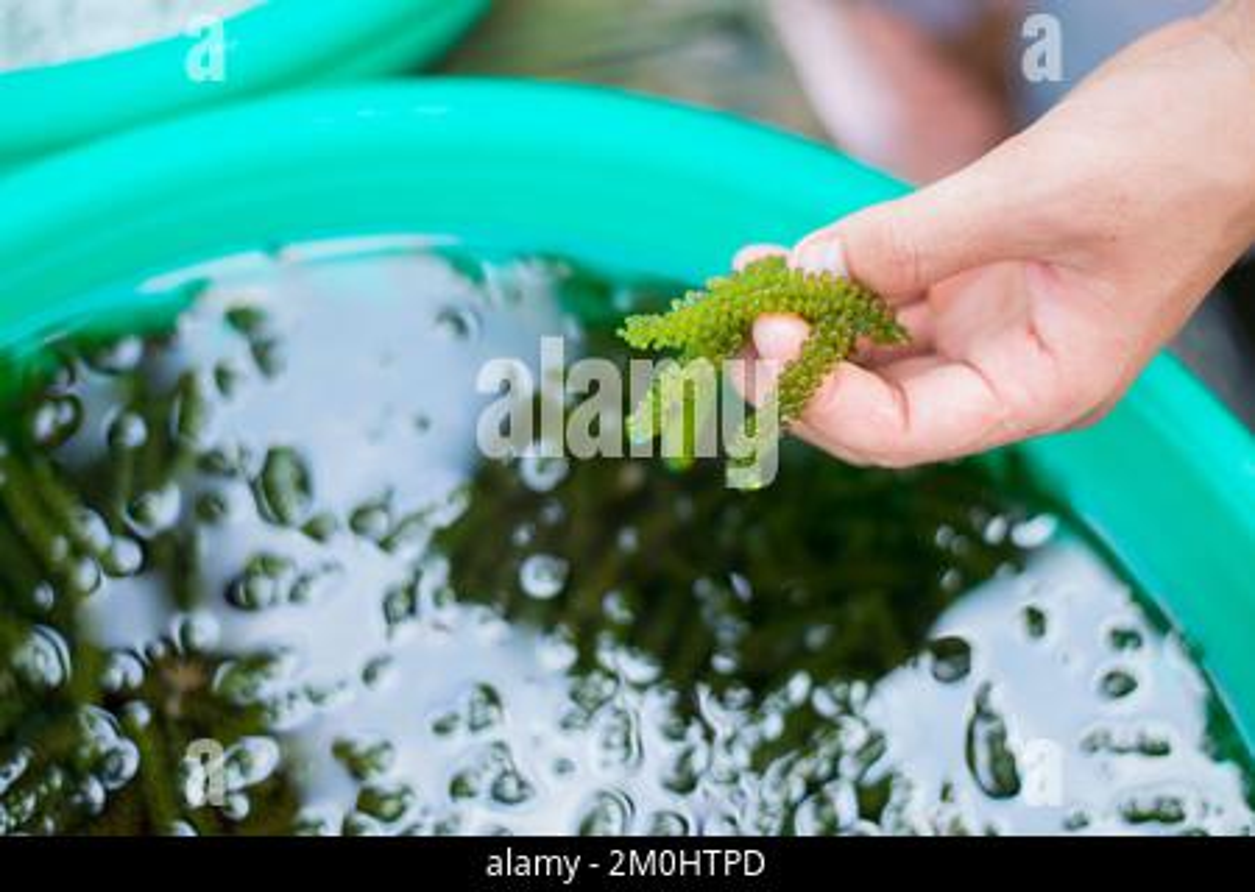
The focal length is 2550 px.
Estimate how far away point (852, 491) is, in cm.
79.2
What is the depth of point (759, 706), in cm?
74.6
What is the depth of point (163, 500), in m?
0.77
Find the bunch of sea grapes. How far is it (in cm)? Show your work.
Pixel: (732, 330)
Edge pixels: (634, 347), (882, 302)
Size in pixels = sqrt((882 - 634)^2 + (347 - 302)^2) = 252 px
Real size ≈ 6.3 cm
Depth = focal length * real size / size in pixels = 2550 * 6.3 / 252 = 63.8 cm
